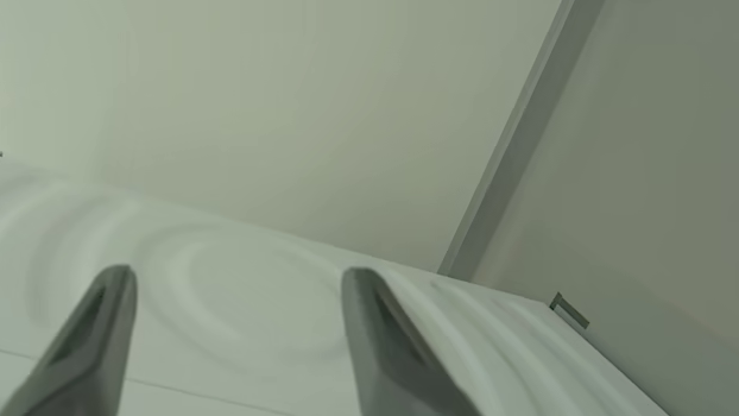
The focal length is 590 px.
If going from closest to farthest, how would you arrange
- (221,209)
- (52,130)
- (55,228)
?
(55,228), (52,130), (221,209)

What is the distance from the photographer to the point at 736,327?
25.60 inches

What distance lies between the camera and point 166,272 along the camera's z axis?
540mm

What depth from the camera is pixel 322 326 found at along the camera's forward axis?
569mm

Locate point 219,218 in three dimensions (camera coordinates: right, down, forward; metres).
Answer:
(-0.201, 0.010, 0.768)

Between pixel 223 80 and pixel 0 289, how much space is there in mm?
530

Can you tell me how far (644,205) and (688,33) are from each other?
0.218 m

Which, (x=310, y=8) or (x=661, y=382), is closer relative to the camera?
(x=661, y=382)

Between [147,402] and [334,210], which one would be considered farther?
[334,210]

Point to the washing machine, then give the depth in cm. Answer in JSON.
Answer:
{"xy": [292, 338], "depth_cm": 51.9}

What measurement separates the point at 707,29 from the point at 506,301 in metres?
0.398

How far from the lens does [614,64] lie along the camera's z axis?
0.957 meters

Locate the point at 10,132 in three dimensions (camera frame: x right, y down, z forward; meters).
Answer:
(-0.526, -0.121, 0.780)

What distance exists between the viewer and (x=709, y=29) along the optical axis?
81.5 cm

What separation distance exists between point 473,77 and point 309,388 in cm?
63.9

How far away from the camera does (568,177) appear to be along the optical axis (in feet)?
3.161

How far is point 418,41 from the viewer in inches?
36.30

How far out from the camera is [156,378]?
0.375m
